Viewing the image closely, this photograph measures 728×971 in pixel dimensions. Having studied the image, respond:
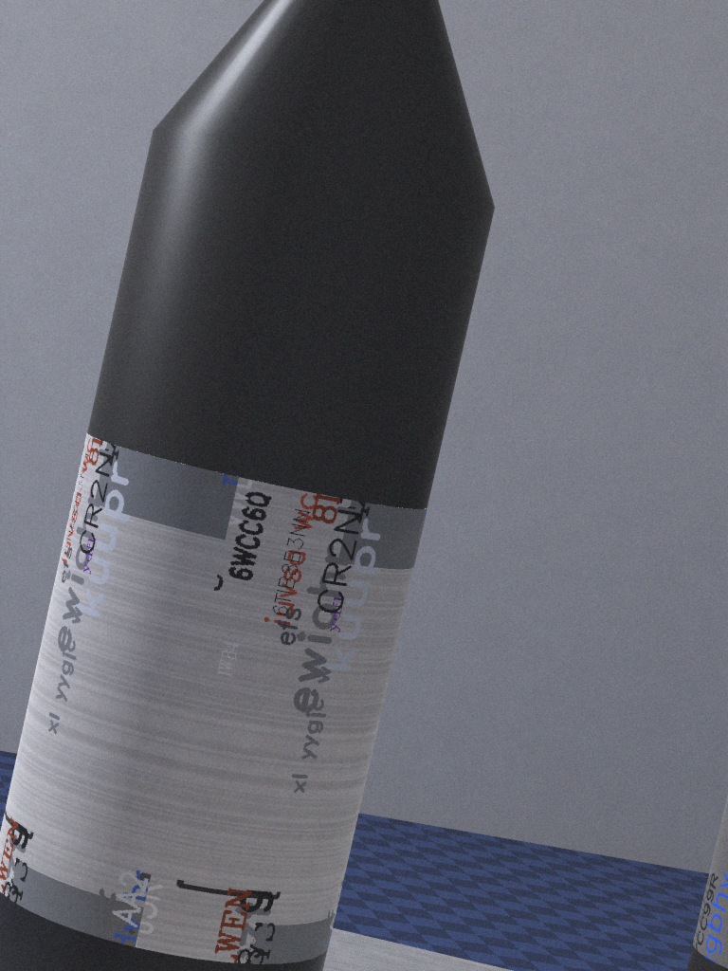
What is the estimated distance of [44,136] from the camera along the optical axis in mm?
3001

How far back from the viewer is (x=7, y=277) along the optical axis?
300.9 cm

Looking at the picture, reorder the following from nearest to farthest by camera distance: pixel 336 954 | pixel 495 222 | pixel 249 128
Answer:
pixel 249 128 < pixel 336 954 < pixel 495 222

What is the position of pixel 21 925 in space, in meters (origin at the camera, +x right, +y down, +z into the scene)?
(-0.084, 0.107, 0.600)

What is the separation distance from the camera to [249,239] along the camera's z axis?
1.900 feet

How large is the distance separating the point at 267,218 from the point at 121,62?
2492 mm

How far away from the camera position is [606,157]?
316.9cm

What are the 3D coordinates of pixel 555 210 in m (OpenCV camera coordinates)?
(0.247, -0.352, 3.161)

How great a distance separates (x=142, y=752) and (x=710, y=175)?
106.58 inches

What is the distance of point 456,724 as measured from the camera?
320.5cm

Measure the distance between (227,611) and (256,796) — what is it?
4.5cm

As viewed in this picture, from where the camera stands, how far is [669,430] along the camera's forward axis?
3.229m

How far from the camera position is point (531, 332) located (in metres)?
3.171

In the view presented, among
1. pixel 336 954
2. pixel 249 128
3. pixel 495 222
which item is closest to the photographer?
pixel 249 128

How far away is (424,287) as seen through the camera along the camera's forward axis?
59.0cm

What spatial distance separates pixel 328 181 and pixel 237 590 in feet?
0.323

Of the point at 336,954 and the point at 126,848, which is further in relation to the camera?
the point at 336,954

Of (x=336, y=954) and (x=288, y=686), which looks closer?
(x=288, y=686)

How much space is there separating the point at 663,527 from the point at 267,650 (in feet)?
8.825

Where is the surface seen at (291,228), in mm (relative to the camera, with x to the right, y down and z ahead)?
(-17, -60, 577)

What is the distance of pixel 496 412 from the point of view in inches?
124.87

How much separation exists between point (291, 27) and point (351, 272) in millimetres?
64
